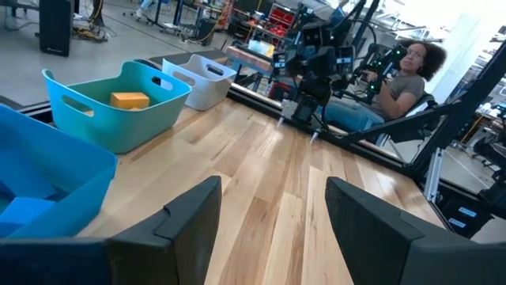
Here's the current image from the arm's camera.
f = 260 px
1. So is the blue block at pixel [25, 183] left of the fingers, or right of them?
left
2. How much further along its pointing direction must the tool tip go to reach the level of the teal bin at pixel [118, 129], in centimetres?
22.5 centimetres
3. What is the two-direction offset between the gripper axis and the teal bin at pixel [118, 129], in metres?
left: 0.189 metres / down: 0.040 metres
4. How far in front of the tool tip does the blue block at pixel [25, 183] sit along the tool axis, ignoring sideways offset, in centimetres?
13.1 centimetres
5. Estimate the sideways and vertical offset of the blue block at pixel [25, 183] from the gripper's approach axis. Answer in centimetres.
left: 24.3 centimetres / down: 6.9 centimetres
